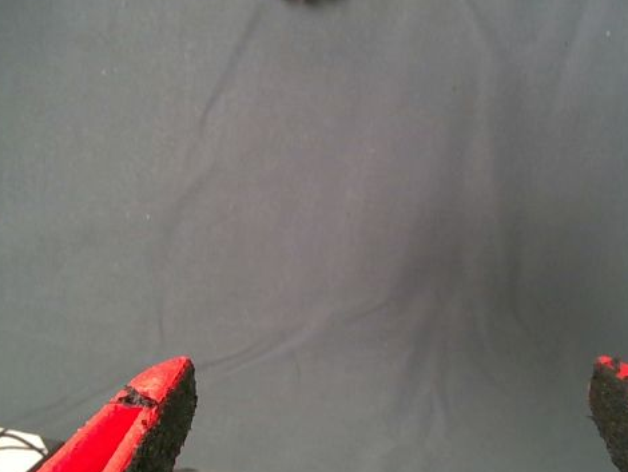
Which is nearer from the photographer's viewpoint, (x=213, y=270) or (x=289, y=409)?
(x=213, y=270)

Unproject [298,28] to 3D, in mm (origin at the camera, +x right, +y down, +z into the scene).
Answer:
(-7, -96, 238)

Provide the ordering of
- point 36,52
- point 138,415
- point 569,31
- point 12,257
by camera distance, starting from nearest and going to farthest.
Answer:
point 138,415, point 569,31, point 36,52, point 12,257

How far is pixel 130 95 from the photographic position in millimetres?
254

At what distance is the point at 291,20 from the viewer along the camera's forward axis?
0.238 m

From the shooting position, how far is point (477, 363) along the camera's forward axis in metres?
0.282

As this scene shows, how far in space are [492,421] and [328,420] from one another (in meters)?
0.097

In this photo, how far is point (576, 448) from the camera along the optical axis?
0.964ft

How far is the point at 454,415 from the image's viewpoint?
0.294 m

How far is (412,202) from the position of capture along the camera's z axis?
0.258m

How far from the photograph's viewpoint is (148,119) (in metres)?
0.257

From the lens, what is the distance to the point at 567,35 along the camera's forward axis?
8.97 inches

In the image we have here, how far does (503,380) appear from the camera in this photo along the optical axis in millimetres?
284

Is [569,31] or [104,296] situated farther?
[104,296]

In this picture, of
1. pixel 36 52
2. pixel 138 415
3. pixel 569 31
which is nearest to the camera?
pixel 138 415

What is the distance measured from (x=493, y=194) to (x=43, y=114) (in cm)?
22.6

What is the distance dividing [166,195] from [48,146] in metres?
0.062

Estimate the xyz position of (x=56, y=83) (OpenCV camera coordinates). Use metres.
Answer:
(-0.124, -0.073, 0.256)

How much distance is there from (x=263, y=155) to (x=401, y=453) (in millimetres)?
194

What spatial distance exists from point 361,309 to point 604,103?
0.159 metres

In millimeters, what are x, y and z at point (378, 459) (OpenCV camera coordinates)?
(39, 135, 307)

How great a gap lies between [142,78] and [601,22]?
0.711 ft

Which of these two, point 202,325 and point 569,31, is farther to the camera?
point 202,325
